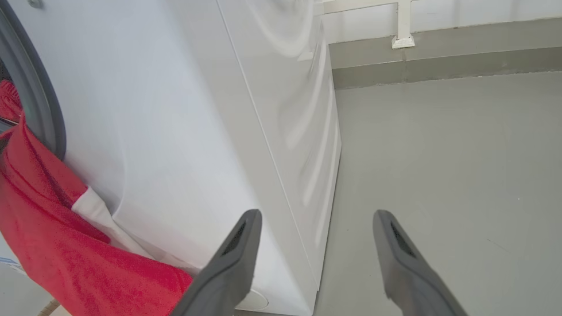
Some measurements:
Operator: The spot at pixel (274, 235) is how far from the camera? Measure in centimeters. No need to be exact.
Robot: 27 cm, roughly.
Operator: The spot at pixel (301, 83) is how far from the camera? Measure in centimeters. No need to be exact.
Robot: 36 cm, roughly.
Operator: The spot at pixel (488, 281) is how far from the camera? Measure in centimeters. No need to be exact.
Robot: 37 cm, roughly.
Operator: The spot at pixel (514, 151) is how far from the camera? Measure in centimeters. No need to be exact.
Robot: 54 cm, roughly.
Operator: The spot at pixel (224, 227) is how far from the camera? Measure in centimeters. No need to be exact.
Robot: 27 cm, roughly.
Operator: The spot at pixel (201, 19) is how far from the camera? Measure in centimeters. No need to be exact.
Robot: 17 cm, roughly.
